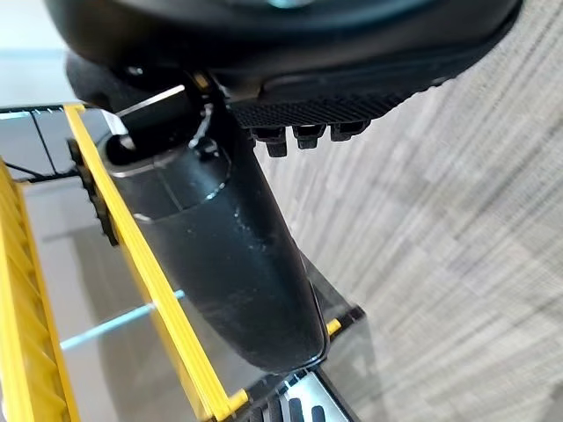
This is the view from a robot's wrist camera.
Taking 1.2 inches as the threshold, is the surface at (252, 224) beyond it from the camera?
yes
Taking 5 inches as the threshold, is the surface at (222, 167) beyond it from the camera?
no
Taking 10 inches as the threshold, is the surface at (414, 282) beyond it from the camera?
yes
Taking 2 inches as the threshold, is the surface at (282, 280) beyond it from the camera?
yes
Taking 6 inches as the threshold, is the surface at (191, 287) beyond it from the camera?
no
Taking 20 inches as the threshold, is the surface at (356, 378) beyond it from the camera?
yes
